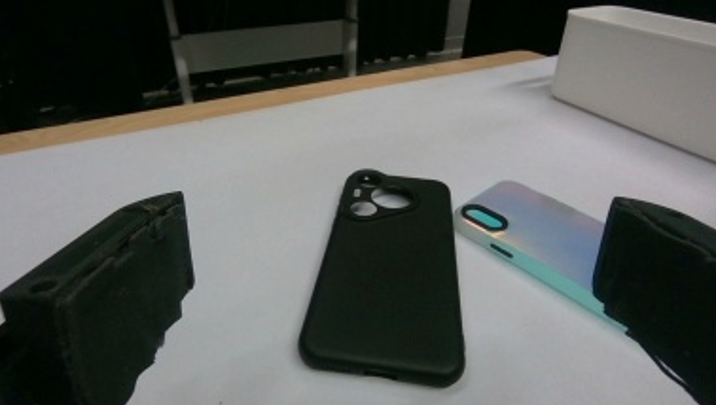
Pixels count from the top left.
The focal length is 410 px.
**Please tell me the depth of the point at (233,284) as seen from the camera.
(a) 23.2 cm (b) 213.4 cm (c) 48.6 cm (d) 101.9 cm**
a

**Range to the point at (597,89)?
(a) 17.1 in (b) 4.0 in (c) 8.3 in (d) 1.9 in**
a

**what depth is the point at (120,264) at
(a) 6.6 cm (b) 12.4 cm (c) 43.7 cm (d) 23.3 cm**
a

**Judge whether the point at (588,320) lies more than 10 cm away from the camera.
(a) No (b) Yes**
b

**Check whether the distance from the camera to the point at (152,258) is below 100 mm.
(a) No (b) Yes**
b

